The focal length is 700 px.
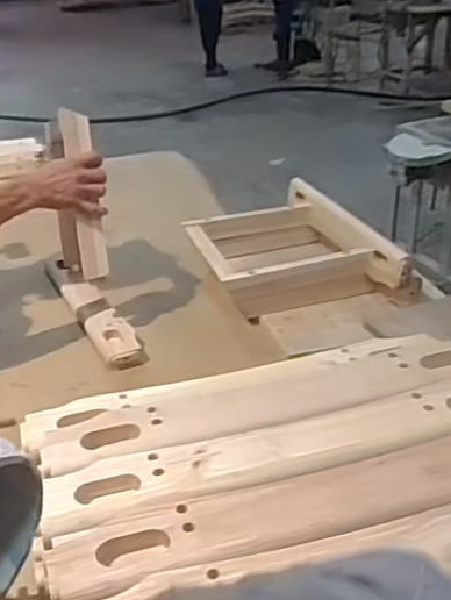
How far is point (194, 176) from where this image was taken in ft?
6.762

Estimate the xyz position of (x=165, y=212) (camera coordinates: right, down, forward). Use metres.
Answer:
(-0.159, -0.230, 1.877)

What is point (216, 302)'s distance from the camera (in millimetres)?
1387

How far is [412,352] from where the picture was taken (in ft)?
2.506

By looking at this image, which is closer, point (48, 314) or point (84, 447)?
point (84, 447)

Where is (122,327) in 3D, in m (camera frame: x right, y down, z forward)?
(-0.186, 0.050, 1.261)

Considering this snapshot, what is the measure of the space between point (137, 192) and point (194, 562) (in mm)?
1562

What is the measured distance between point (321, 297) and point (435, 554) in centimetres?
84.5

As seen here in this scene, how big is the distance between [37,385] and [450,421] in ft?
2.423

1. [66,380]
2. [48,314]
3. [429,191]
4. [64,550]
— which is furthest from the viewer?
[429,191]

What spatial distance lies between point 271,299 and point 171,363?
248mm

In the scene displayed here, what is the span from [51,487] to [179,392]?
0.182 meters

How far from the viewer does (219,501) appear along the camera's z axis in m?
0.575

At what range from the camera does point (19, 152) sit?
81.54 inches

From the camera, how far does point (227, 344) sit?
4.067 ft

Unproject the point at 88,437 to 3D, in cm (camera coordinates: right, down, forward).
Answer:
(-13.1, 13.2, 66.0)

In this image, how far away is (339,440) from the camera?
0.645 meters

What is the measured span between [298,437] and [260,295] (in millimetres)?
710

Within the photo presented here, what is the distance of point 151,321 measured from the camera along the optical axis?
4.489ft

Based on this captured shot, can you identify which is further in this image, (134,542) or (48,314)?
(48,314)

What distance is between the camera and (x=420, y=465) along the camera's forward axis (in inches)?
24.20

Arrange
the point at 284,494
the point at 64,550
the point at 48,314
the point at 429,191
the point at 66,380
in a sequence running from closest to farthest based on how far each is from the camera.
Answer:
the point at 64,550
the point at 284,494
the point at 66,380
the point at 48,314
the point at 429,191

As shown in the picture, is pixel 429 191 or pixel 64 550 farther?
pixel 429 191
